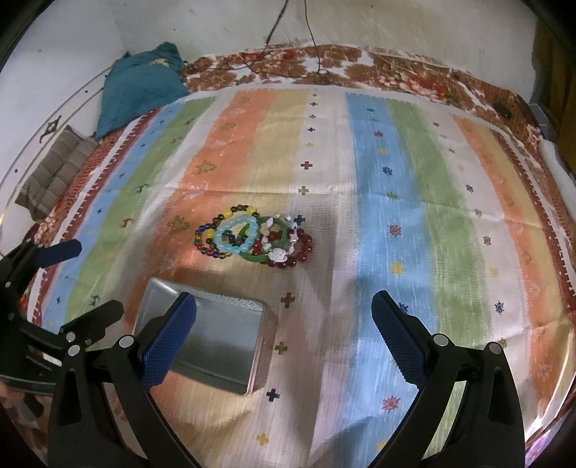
Distance from camera: which is greater, the spot at pixel (267, 134) or the spot at pixel (341, 189)?
=> spot at pixel (267, 134)
Taking the spot at pixel (451, 262) as the reference, how far behind it is the spot at pixel (222, 123) in depth, in inches? Leave out the unit.
=> 8.4
Give me the range from the camera to the spot at pixel (350, 282). (in inches) Leave out the unit.
=> 10.2
is the spot at pixel (469, 226) behind the spot at pixel (220, 397) depth-wise
=> Yes
